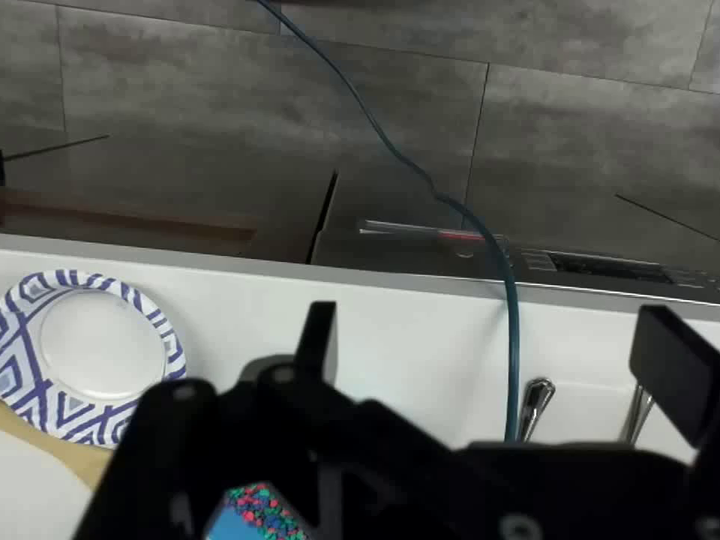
Identify the one closer to the camera: pixel (421, 391) or pixel (492, 449).
=> pixel (492, 449)
How far is pixel (107, 486) from me, looking through this camera, in cm? Just the number.
=> 8.5
If you measured straight from pixel (466, 415) to pixel (421, 391) with a ruler, what would you get, in cm? Just the number.
=> 4.9
How much greater is the camera distance to pixel (585, 152) than to pixel (466, 415), in cm? Just the number.
=> 76.2
Tell me which of pixel (419, 84) and pixel (10, 285) is more distant from the lens.
=> pixel (419, 84)
I want to know how far pixel (585, 152) is from pixel (10, 285). Give it in cm. Just the number.
=> 117.1
Give the 3D distance separating pixel (492, 449) and pixel (107, 486). Give it in cm. Just the number.
=> 6.2
